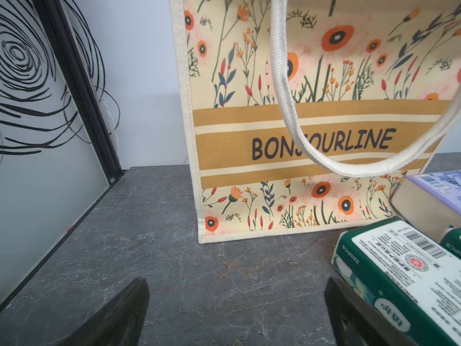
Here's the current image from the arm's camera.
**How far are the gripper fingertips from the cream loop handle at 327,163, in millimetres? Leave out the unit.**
154

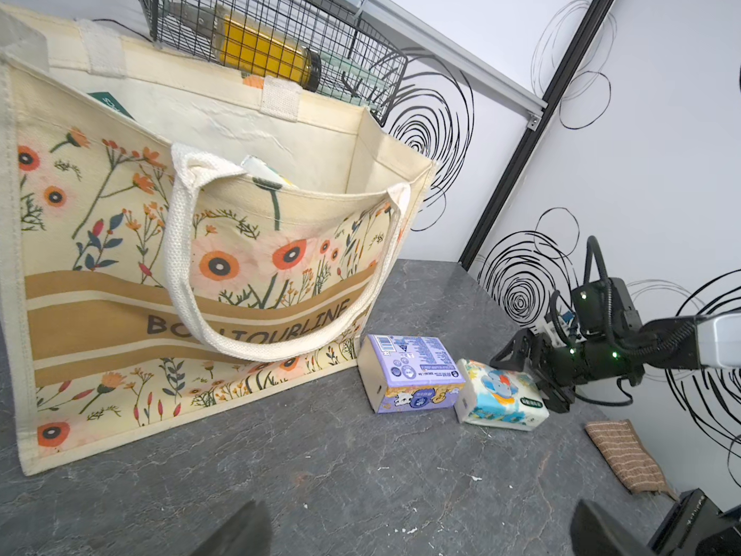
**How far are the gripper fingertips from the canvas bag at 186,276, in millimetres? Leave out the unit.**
209

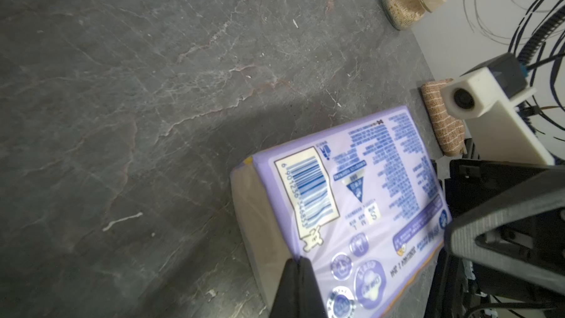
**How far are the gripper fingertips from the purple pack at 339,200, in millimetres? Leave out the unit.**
34

